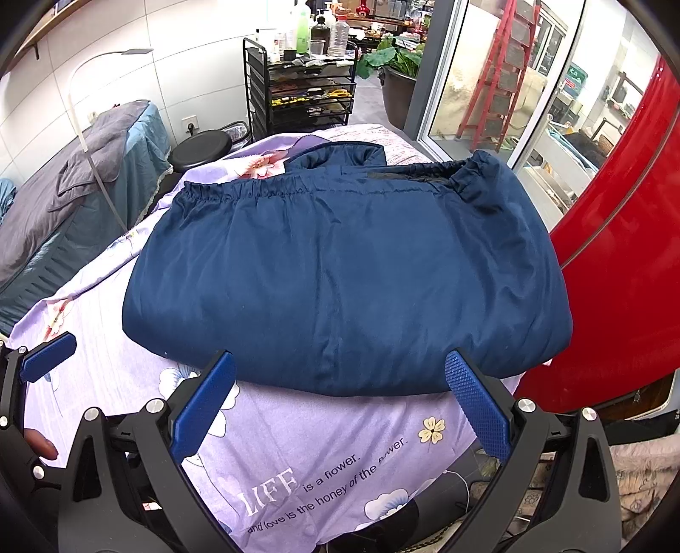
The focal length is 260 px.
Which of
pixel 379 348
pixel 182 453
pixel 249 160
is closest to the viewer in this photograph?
pixel 182 453

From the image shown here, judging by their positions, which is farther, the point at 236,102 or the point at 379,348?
the point at 236,102

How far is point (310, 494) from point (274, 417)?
4.91 inches

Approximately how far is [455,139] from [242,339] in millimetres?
2435

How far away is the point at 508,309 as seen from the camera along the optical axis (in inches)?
8.60

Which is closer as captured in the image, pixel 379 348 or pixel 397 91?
pixel 379 348

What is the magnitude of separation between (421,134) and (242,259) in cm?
212.3

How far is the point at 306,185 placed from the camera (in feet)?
0.999

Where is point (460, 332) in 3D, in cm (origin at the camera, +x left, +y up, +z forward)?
(-11.4, -5.2, 22.3)

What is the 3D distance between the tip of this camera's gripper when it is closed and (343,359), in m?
0.111

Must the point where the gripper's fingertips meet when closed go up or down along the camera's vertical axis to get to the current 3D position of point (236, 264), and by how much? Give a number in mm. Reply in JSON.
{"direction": "up", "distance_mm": 49}

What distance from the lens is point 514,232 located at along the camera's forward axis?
0.772ft

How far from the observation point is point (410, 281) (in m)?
0.253

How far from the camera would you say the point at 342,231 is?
279mm

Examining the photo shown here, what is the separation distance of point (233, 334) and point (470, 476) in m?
1.198

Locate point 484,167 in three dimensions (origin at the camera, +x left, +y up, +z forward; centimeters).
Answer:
(-18.1, 13.5, 26.9)

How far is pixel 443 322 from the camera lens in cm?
23.0

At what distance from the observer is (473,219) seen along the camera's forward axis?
289 millimetres

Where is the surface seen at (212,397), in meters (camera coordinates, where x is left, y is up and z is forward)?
(0.050, -0.048, 0.088)

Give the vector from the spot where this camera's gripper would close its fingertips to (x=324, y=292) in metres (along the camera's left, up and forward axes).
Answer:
(0.014, 0.021, 0.120)

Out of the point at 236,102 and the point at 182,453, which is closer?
the point at 182,453

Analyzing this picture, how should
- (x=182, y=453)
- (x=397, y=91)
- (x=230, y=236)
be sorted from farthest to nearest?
(x=397, y=91), (x=230, y=236), (x=182, y=453)

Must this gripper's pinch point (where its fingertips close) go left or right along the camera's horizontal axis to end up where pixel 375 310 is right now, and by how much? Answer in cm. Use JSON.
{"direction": "right", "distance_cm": 3.3}

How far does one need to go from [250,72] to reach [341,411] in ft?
4.558

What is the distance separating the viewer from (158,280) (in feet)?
0.898

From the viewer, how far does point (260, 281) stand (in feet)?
0.818

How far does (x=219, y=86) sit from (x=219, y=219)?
1.367 meters
